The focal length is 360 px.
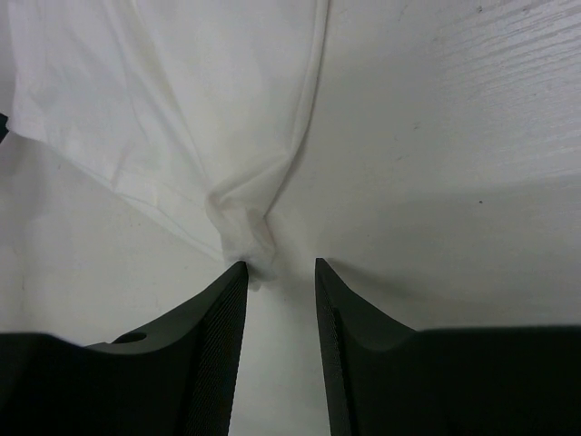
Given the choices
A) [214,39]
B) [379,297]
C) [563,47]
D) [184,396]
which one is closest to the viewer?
[184,396]

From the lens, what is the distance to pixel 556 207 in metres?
0.104

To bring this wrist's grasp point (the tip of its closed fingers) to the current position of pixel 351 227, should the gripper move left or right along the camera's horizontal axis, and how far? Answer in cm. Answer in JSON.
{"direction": "right", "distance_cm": 2.9}

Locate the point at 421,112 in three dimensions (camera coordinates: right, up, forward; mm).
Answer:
(44, 37, 121)

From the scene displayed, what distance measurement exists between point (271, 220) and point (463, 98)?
9.4 centimetres

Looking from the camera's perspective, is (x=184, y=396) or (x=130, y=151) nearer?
(x=184, y=396)

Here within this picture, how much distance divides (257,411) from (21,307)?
39.4 centimetres

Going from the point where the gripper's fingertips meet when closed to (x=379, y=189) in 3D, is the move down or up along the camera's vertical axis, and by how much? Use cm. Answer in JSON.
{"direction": "up", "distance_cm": 3.1}

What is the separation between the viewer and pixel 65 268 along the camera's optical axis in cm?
32.9

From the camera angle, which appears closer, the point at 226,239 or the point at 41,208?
the point at 226,239

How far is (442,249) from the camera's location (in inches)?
4.94

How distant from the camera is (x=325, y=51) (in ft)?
0.449

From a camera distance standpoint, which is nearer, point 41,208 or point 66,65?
point 66,65

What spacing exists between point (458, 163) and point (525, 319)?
55 millimetres

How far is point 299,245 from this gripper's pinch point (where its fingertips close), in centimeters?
1.8

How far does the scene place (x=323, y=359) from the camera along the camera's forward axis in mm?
121

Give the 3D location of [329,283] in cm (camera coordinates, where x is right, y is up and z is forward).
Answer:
(1.2, -2.0, 11.5)

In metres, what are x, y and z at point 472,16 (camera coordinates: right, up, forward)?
(0.054, 0.062, 0.107)

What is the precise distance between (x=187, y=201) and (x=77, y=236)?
0.158 m

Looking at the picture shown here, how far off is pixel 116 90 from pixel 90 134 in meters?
0.050

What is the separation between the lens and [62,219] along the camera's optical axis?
31.2 centimetres

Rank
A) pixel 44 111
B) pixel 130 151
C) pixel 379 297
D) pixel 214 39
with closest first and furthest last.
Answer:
pixel 379 297, pixel 214 39, pixel 130 151, pixel 44 111

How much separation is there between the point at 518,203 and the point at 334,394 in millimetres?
79

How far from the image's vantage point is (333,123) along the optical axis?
0.140m

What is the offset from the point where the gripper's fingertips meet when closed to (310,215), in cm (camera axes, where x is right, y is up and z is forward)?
(1.3, 2.2, 0.7)

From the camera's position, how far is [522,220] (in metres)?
0.110

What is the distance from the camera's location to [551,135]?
0.101m
